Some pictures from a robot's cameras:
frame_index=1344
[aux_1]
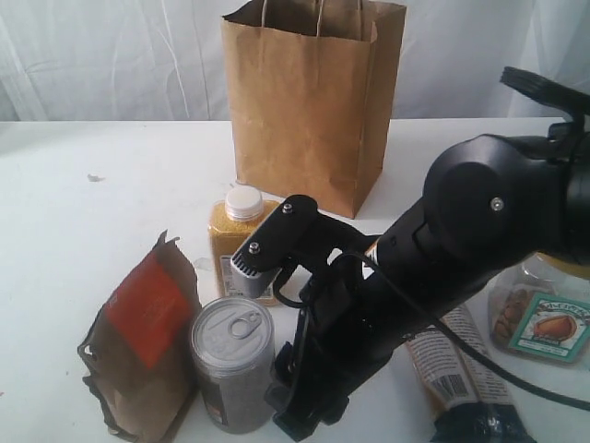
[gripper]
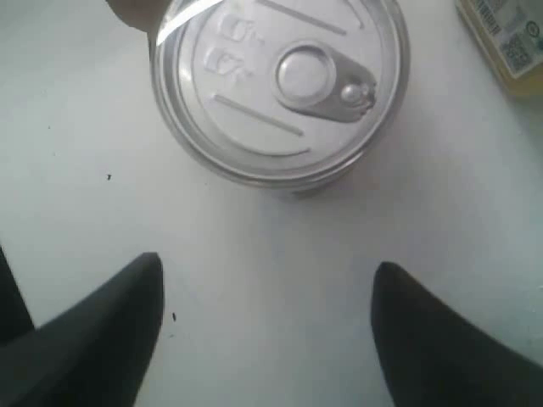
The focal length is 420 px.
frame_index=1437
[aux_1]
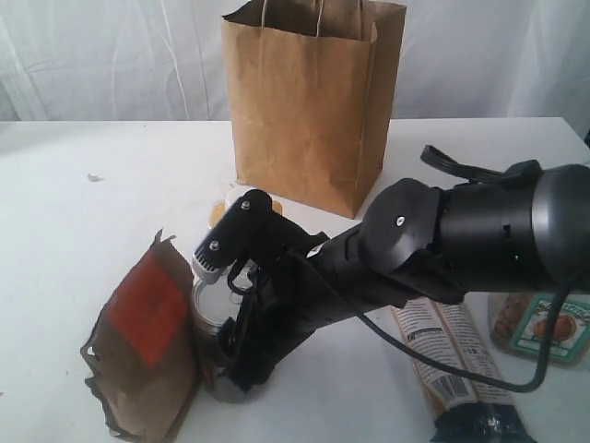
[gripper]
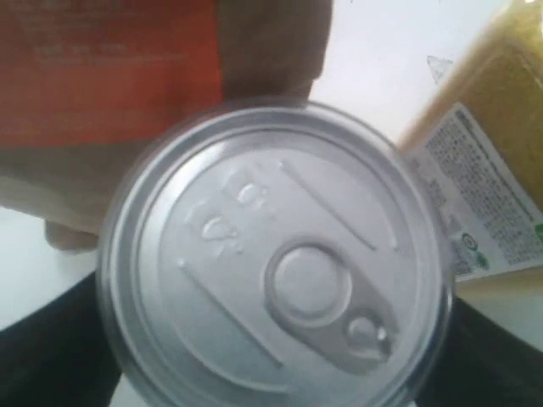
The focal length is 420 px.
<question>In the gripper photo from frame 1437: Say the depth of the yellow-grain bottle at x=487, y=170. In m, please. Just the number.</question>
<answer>0.139</answer>
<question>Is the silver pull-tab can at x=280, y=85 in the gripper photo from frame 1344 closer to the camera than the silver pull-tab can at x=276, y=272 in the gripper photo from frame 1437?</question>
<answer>no</answer>
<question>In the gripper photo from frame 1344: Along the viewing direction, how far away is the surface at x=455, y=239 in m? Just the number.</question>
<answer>0.226</answer>
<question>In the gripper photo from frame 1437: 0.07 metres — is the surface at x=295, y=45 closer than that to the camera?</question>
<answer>no</answer>
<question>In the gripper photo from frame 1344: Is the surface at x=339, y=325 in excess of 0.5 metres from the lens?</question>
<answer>no</answer>
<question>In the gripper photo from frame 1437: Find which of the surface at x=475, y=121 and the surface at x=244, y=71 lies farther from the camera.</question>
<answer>surface at x=475, y=121</answer>
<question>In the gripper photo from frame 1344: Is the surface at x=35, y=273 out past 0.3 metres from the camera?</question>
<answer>no</answer>
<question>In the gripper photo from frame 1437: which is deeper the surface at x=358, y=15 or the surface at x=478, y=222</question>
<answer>surface at x=358, y=15</answer>
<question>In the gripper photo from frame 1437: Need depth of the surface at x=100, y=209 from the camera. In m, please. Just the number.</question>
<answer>0.164</answer>
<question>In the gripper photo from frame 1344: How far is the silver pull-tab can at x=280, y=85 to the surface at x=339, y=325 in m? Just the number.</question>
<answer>0.154</answer>
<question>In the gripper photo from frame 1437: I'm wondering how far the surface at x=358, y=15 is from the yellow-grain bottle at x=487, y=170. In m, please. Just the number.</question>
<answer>0.159</answer>
